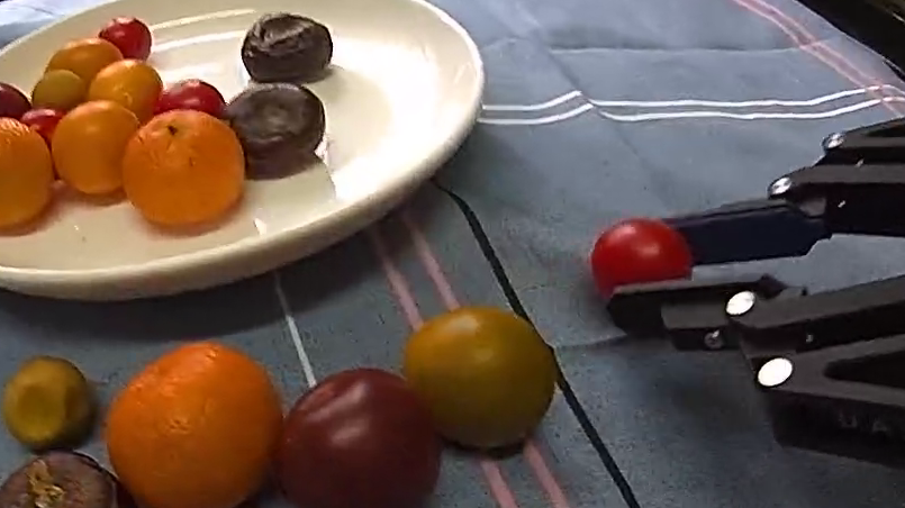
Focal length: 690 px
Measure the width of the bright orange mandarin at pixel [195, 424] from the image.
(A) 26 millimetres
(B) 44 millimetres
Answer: (B) 44 millimetres
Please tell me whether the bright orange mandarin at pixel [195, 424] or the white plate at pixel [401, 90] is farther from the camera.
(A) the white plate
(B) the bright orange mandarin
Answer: (A) the white plate
